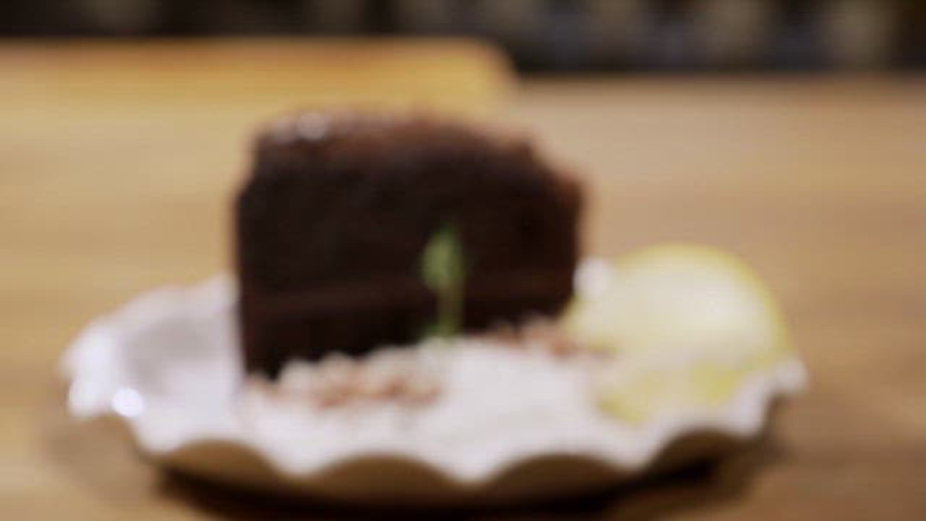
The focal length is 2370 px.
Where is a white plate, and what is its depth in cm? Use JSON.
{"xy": [381, 445], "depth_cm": 55.1}
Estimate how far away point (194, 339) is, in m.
0.682
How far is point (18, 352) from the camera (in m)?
0.698
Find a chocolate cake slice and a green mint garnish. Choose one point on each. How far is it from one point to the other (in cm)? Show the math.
Chocolate cake slice: at (384, 230), depth ≈ 66.3 cm
Green mint garnish: at (444, 278), depth ≈ 66.3 cm
Offset across the image ≈ 2.2 cm
Depth offset = 66.3 - 66.3 = 0.0 cm
Distance = √(offset across the image² + depth offset²) = √(2.2² + 0.0²) = 2.2 cm
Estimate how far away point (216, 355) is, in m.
0.680
